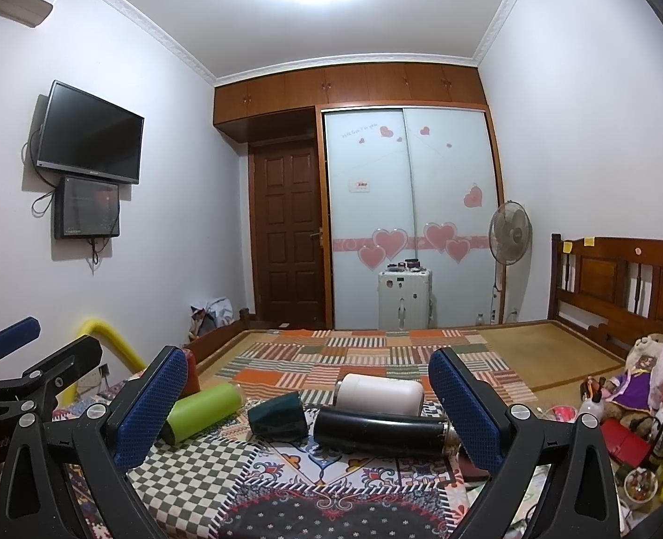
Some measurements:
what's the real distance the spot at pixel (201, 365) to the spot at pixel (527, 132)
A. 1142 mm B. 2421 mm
B. 2421 mm
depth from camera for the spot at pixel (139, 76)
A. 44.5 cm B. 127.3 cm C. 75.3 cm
B. 127.3 cm
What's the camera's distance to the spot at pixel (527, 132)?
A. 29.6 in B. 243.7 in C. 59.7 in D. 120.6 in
C. 59.7 in
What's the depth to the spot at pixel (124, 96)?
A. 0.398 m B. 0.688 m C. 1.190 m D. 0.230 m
C. 1.190 m
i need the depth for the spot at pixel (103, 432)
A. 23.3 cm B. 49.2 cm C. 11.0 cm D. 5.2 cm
D. 5.2 cm
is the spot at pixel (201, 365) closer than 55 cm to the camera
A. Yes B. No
B. No
